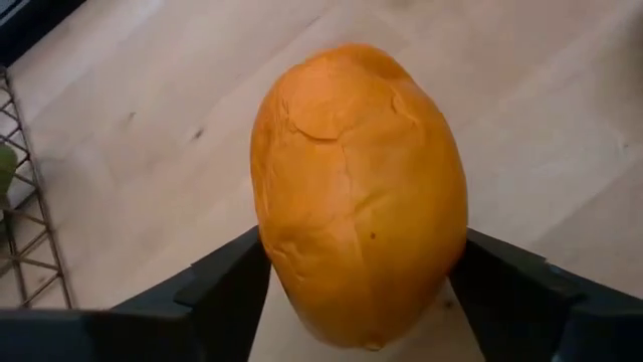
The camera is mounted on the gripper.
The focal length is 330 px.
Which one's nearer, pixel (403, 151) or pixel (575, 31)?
Pixel (403, 151).
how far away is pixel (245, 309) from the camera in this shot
Approximately 0.083m.
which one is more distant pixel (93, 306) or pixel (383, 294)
Pixel (93, 306).
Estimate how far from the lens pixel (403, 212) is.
Approximately 0.070m.
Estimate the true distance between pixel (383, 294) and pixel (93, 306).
Approximately 0.152m.
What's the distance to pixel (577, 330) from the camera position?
Approximately 0.054m.
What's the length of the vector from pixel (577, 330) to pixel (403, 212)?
Approximately 0.035m.
